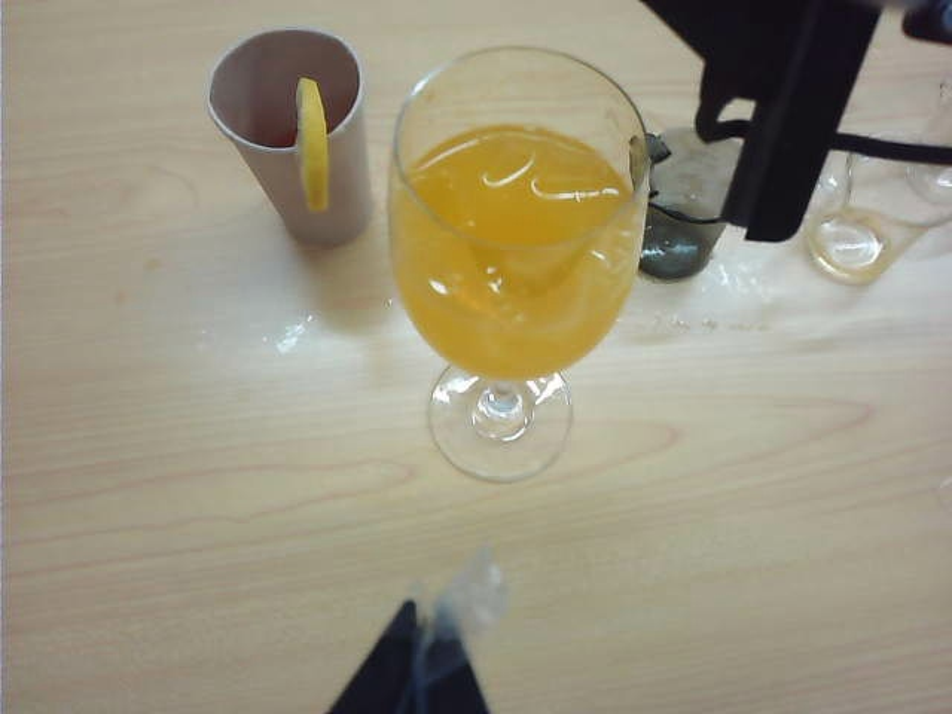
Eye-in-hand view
[INFO] hand lateral shift for the lemon slice: 6 centimetres left
[INFO] the beige cylindrical cup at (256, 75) left or right of hand: left
[INFO] the lemon slice distance to camera: 27 centimetres
